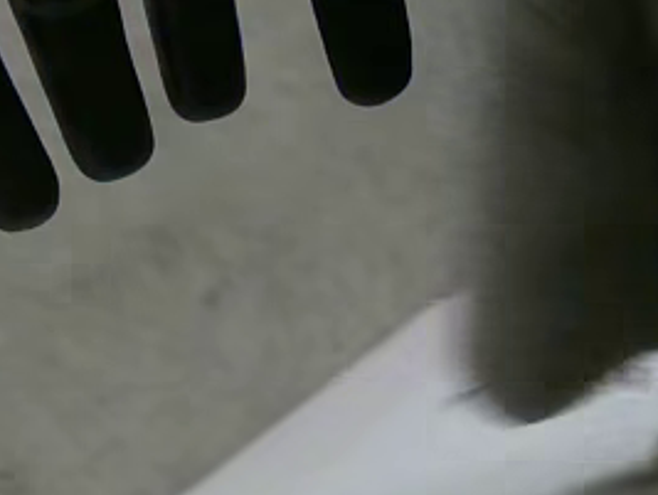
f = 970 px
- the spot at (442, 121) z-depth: 0.926 m
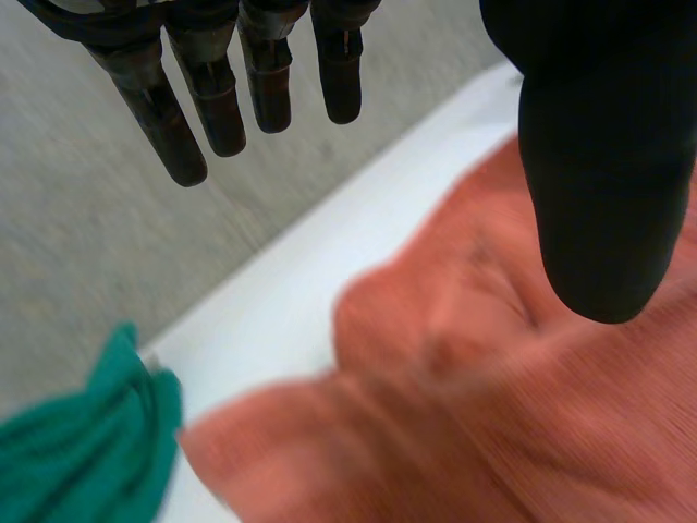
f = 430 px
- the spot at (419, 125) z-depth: 0.869 m
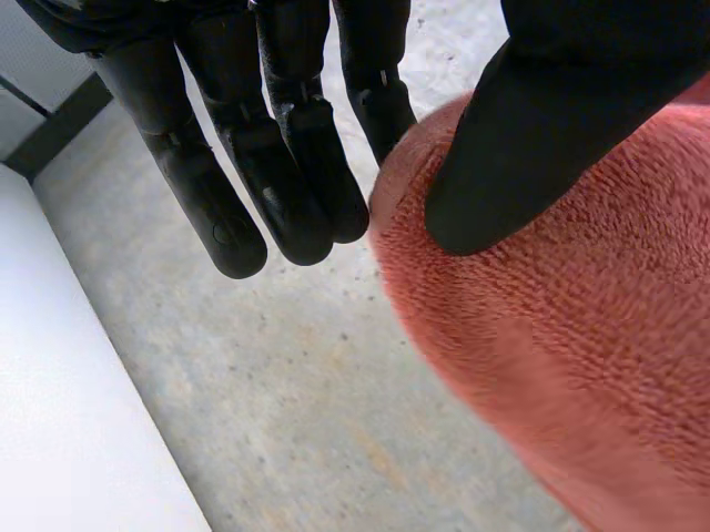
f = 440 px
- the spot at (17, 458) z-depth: 0.430 m
